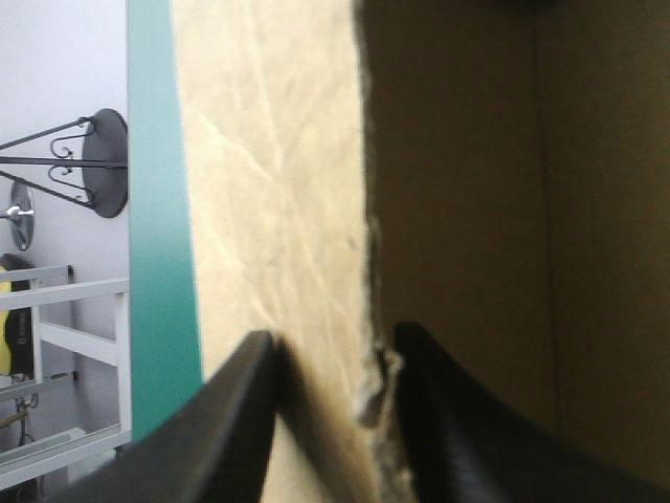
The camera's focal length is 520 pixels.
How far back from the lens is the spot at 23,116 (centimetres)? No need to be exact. 324 centimetres
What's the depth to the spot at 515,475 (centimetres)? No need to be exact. 6 centimetres
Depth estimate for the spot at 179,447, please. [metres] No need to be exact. 0.07 metres
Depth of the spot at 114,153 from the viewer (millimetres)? 2574 millimetres
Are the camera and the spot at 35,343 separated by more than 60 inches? yes
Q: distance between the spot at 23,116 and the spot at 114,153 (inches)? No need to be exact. 44 inches
